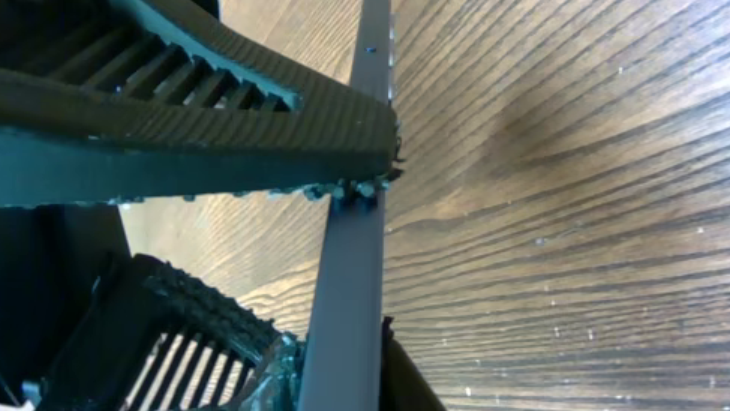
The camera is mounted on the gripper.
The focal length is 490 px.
If I drew a straight line from the point at [189, 15] to the point at [288, 30], how long would it be? [cm]
=> 33.1cm.
Is the camera more than 6cm away from the point at [706, 63]? True or false?
=> True.
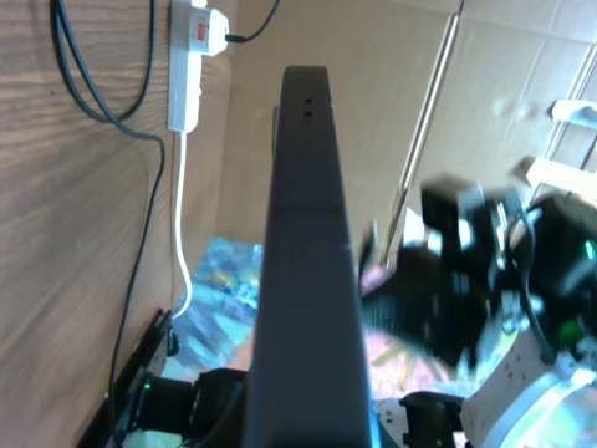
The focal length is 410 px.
If I drew a straight line from the point at [212, 199] to the point at [177, 171], how long would it be? [cm]
=> 31.2cm.
Is the camera more than 42cm away from the point at [212, 199]? True or false?
=> True.
